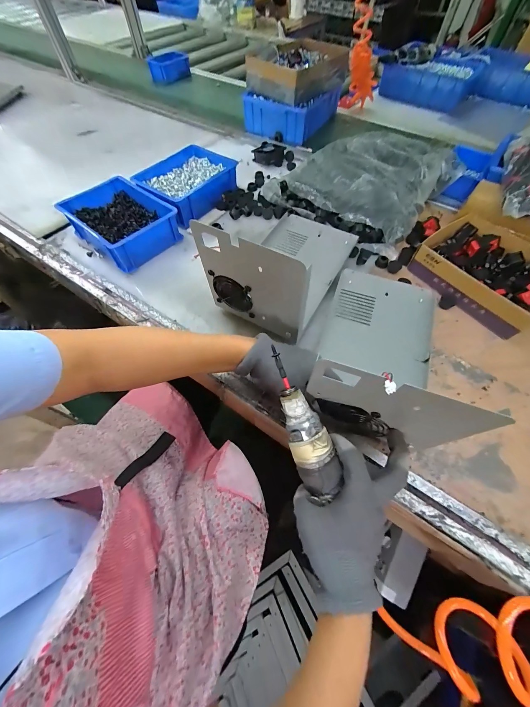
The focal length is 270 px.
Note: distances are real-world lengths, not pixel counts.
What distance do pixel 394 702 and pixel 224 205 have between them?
3.182ft

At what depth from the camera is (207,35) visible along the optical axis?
4.959ft

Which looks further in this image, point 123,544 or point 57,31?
point 57,31

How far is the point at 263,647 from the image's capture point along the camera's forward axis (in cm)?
47.7

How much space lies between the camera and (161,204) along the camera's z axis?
1.722ft

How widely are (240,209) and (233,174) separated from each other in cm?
8.8

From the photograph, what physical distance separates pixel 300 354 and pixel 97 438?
37.1 centimetres

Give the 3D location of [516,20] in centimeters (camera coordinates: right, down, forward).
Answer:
(141.2, -186.9, 143.3)

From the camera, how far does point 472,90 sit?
901mm

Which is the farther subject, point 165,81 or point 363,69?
point 165,81

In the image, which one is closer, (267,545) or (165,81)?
(267,545)

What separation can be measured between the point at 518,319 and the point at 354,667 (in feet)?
1.539

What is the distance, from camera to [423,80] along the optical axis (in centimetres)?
87.4

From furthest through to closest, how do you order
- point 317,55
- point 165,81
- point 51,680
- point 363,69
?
1. point 165,81
2. point 363,69
3. point 317,55
4. point 51,680

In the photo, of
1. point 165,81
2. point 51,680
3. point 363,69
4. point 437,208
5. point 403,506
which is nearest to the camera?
point 51,680

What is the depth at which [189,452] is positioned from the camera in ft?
1.733

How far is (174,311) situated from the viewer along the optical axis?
470mm

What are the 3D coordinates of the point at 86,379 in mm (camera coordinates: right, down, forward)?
(-198, 29, 304)

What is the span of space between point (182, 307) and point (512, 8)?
101.14 inches

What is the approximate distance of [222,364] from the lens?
330mm

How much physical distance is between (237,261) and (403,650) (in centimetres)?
80.5

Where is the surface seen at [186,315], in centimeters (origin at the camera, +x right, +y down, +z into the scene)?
(-13.5, -6.6, 46.6)

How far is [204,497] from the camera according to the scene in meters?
0.400
